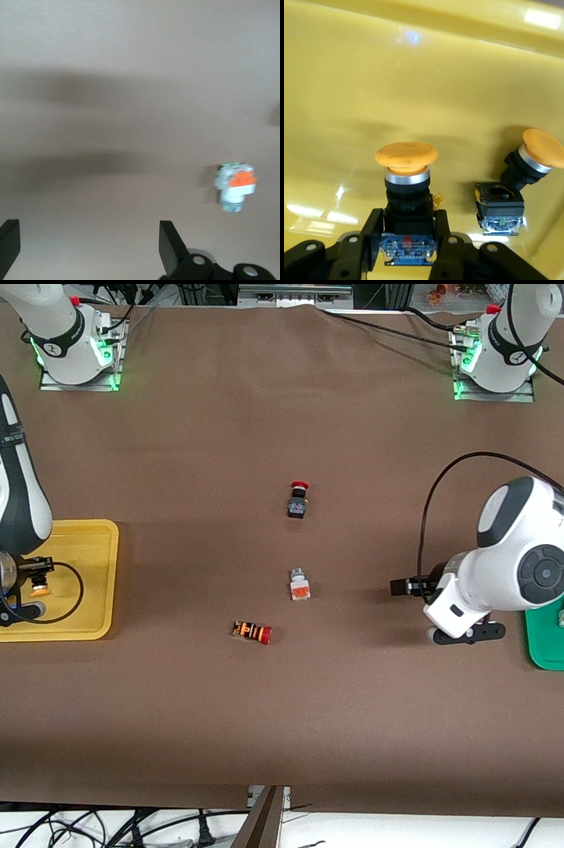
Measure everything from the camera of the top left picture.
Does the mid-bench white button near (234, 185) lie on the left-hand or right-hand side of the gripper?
right
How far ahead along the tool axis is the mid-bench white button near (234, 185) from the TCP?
13.7 cm
